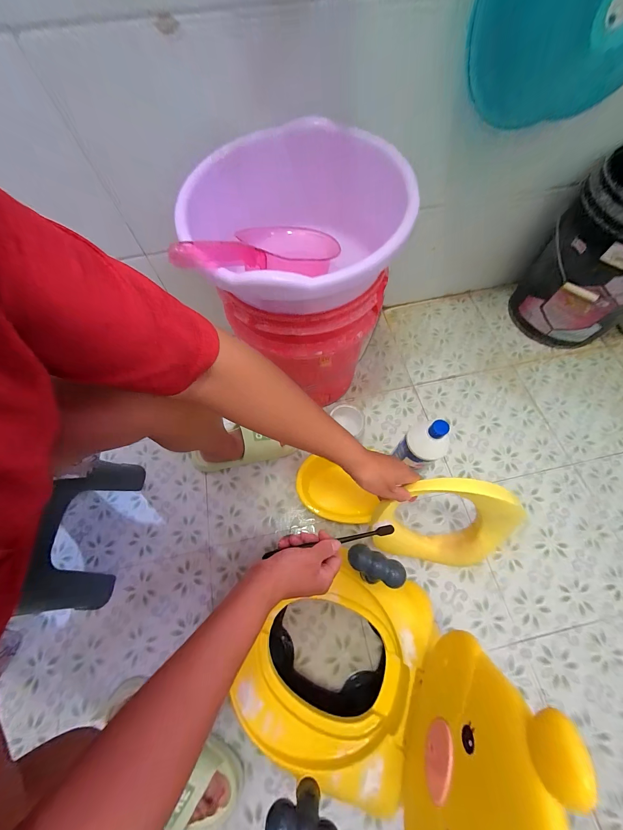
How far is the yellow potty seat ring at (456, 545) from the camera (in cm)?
46.0
